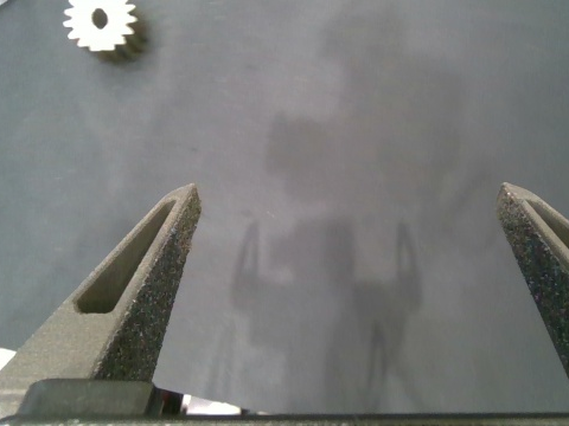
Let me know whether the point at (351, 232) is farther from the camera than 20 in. no
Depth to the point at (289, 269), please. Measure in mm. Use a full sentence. The z-distance from the camera to the point at (289, 269) is 270 mm.
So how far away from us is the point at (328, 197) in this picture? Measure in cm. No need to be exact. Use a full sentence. The distance from the camera to the point at (328, 197) is 27 cm.
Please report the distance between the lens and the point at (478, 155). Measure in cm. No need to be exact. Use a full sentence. The z-distance from the camera to the point at (478, 155) is 26 cm.
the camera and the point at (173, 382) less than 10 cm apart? no
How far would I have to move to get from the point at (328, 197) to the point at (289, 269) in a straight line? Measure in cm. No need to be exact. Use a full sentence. The estimated distance from the point at (289, 269) to the point at (328, 197) is 6 cm.
